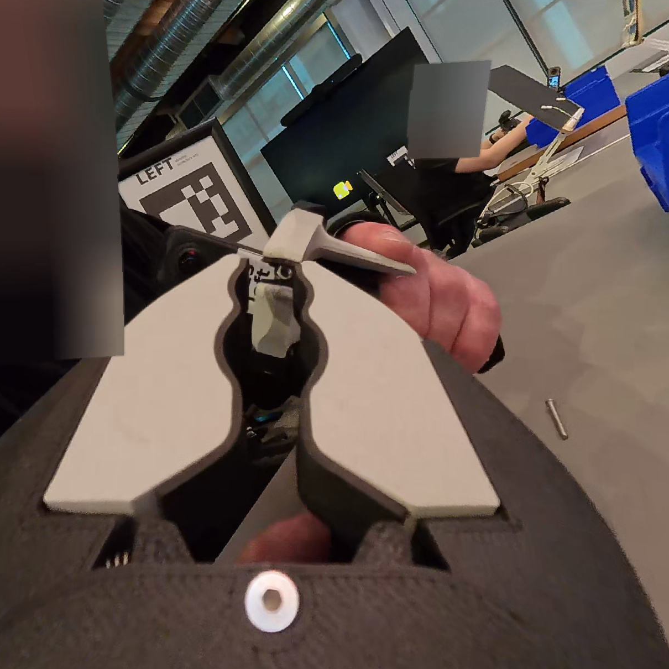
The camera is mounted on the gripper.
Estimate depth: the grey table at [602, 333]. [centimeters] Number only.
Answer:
31.4
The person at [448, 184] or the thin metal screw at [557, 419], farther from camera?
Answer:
person
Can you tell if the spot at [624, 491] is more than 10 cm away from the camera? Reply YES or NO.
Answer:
YES
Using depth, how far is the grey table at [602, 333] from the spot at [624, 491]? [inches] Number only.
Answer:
5.4
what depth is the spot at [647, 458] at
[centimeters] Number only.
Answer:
21.3
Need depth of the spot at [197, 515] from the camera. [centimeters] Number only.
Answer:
7.2
